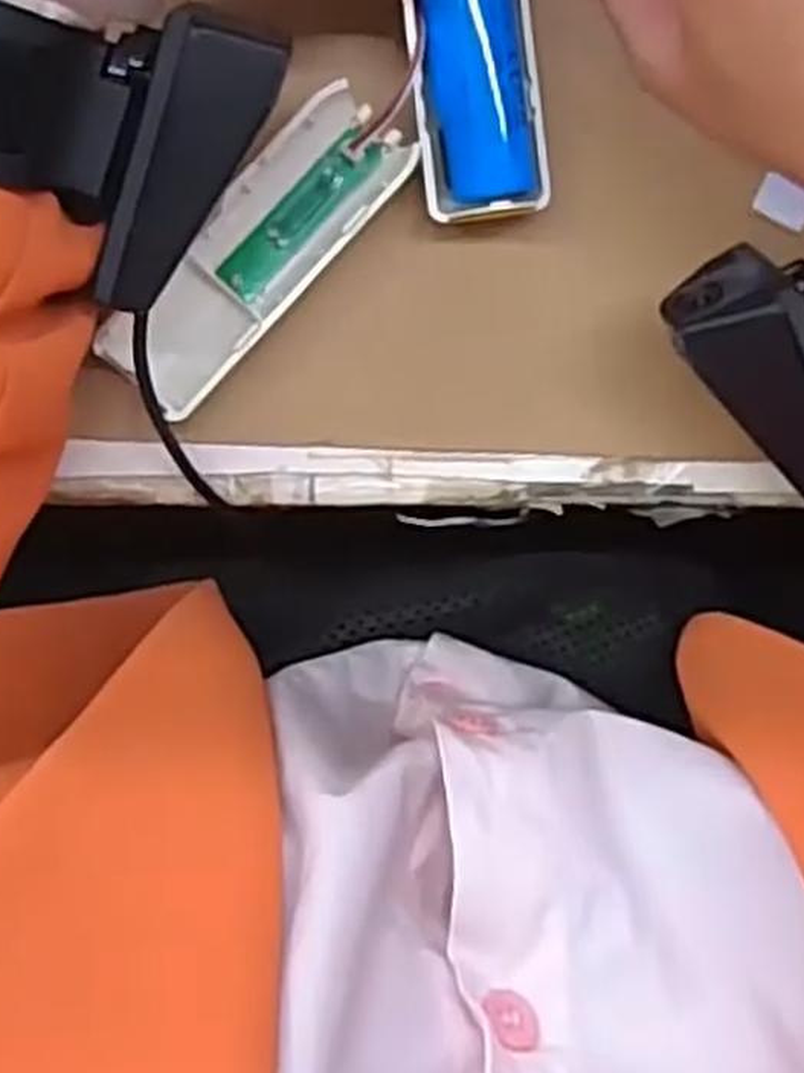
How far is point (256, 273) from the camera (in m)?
0.308
